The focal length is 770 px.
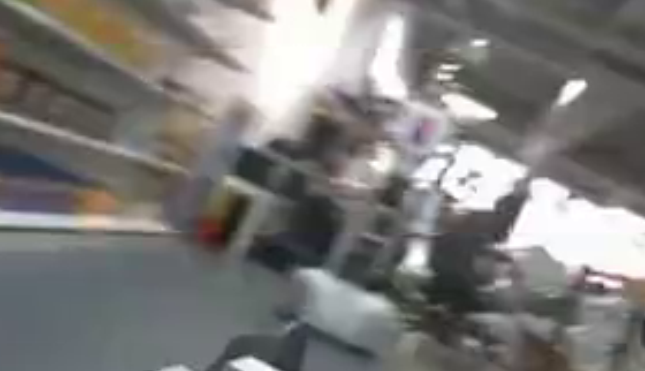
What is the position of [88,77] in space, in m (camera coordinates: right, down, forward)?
(-0.942, -0.447, 3.305)

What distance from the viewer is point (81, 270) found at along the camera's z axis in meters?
3.229

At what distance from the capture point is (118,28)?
3.138 m

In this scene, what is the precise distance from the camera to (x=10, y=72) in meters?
2.605

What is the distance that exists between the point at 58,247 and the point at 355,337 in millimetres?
1603

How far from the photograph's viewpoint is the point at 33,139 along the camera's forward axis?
298.8cm

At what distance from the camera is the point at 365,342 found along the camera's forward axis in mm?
4249

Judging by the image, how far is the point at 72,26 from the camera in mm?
2724

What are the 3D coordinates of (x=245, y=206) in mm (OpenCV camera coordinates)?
(-584, 160, 6230)

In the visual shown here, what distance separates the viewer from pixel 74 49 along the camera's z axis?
111.97 inches

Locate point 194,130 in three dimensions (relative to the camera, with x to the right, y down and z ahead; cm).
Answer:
(-75.5, -33.9, 481.6)

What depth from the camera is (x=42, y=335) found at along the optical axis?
2.185m

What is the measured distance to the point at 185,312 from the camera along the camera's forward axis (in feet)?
10.864
